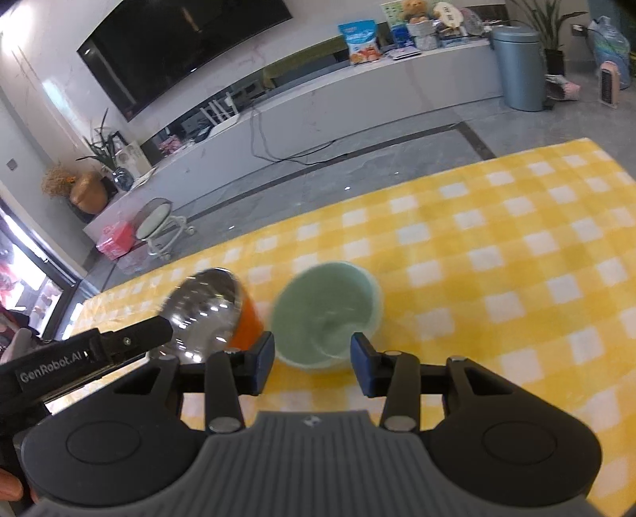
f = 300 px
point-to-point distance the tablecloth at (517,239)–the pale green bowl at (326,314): 20.5 cm
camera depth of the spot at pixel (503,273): 23.2 cm
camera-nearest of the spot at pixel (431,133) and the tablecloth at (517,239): The tablecloth at (517,239)
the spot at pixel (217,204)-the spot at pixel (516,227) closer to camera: The spot at pixel (516,227)
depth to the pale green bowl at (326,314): 27.4 cm
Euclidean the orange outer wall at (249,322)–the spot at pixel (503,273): 23.6 cm
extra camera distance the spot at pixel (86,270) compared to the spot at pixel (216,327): 182.2 cm
